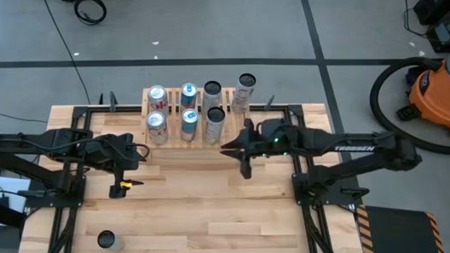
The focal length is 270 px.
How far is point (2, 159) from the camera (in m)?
0.731
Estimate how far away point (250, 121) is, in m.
0.825
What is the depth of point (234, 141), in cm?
83.0
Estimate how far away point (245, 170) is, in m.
0.753
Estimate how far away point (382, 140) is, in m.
0.677
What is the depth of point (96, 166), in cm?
68.5
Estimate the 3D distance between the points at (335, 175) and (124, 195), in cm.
65.3
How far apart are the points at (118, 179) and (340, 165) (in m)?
0.681
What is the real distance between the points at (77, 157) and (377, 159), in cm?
79.8
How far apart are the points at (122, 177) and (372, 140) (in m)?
0.651
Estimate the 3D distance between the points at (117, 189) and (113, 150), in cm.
13.3
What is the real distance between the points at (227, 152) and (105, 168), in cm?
36.2
